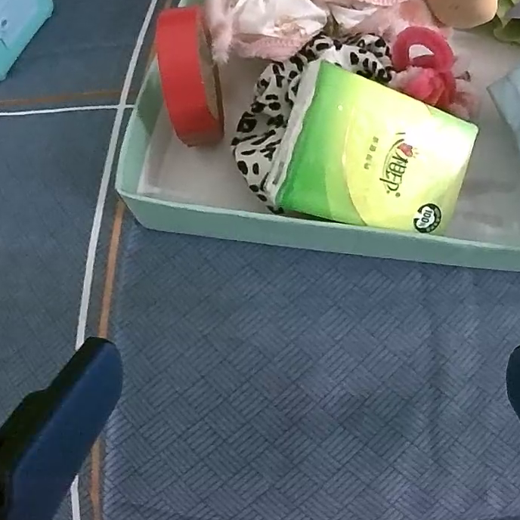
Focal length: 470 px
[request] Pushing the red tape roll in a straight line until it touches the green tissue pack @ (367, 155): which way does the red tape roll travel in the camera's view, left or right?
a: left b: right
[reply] b
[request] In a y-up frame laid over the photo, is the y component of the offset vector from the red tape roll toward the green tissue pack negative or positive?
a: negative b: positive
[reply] a
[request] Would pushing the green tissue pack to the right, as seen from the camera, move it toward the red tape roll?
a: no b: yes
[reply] a
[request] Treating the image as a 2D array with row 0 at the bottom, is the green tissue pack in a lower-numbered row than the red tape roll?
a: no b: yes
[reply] b
